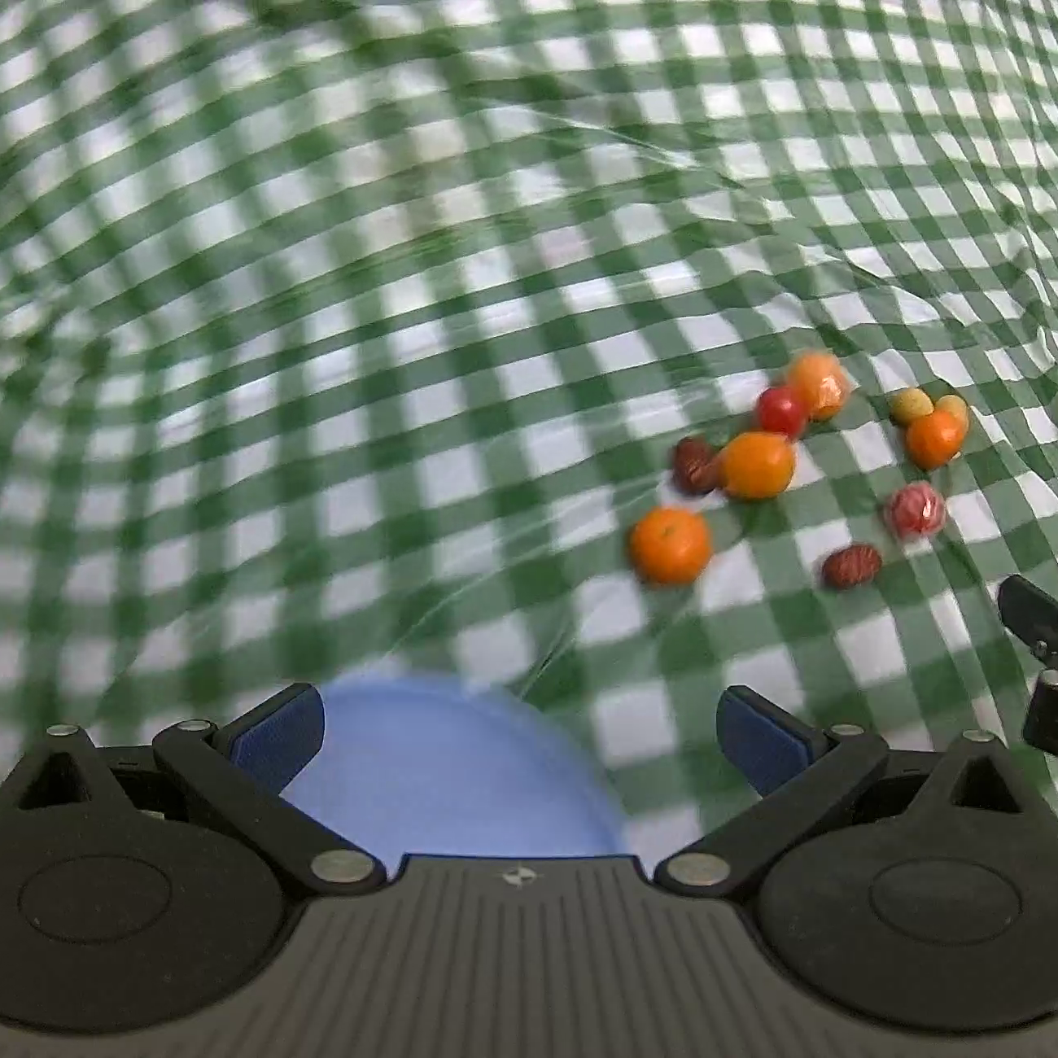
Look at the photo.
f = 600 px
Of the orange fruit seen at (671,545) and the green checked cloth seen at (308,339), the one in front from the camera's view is the orange fruit.
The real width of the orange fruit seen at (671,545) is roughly 3.9 centimeters.
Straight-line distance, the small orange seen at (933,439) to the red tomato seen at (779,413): 9.8 centimeters.
